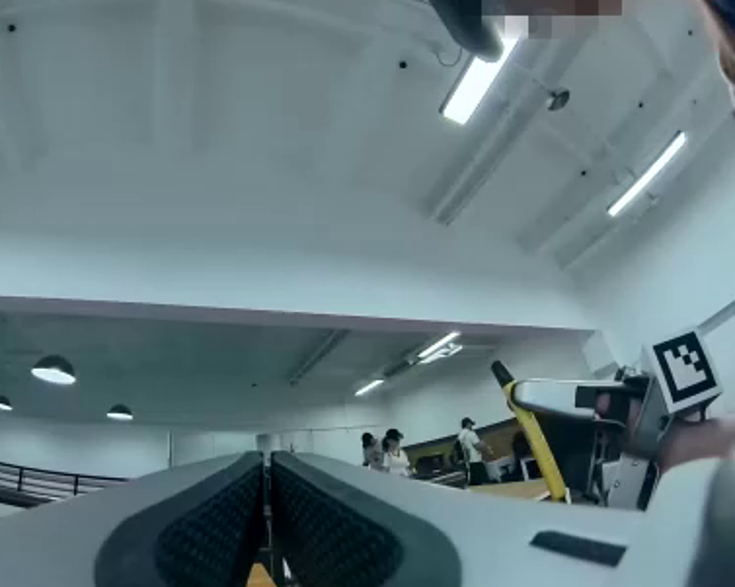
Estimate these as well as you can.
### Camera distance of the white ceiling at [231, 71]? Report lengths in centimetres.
186.2 centimetres or so.

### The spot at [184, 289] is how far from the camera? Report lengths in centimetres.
Somewhere near 158.5 centimetres.

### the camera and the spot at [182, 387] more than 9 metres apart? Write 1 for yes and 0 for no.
0

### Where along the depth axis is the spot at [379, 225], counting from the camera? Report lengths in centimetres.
It's about 288.8 centimetres away.

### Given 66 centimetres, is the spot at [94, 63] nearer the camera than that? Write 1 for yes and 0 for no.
0

